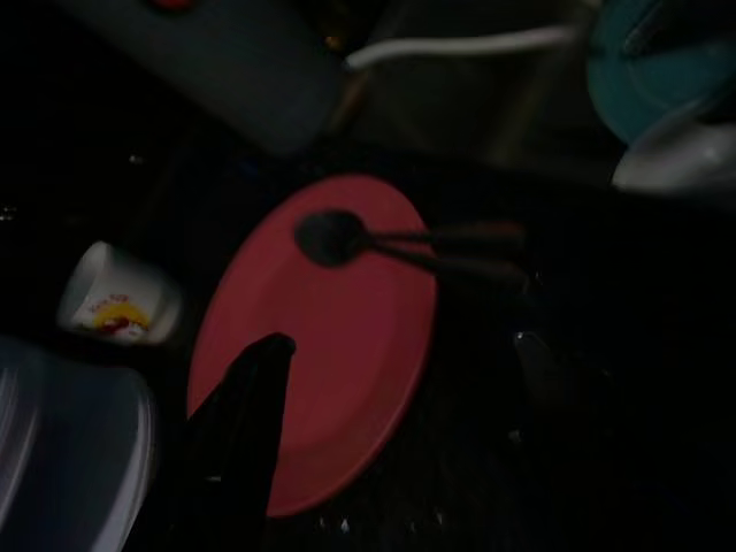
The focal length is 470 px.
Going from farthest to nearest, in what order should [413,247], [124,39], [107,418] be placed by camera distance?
[107,418]
[124,39]
[413,247]

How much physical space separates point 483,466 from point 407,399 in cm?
4.8

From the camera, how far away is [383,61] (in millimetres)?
432

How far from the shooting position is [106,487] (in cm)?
36.4

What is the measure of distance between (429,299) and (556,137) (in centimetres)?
12.3

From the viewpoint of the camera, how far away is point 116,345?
0.46 metres

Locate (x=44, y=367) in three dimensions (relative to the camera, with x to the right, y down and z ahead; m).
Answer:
(-0.245, 0.067, 0.348)

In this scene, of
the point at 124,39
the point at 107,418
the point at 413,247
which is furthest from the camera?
the point at 107,418

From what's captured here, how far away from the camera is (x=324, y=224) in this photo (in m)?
0.34

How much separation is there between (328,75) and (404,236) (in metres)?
0.19

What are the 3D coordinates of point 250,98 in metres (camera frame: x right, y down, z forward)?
(-0.096, -0.139, 0.365)

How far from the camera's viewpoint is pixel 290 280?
35.5 cm

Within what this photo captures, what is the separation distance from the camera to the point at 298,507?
243mm

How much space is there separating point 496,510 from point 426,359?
0.07m

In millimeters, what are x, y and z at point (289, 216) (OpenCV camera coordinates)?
(-65, -47, 366)

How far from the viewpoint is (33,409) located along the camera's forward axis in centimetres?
31.9

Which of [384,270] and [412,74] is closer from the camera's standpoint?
[384,270]

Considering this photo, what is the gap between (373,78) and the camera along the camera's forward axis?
429 millimetres

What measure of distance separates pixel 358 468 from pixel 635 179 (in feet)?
0.63

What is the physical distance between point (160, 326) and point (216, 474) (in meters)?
0.40

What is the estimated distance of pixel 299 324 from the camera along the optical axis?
12.93 inches

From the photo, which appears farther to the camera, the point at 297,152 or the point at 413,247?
the point at 297,152
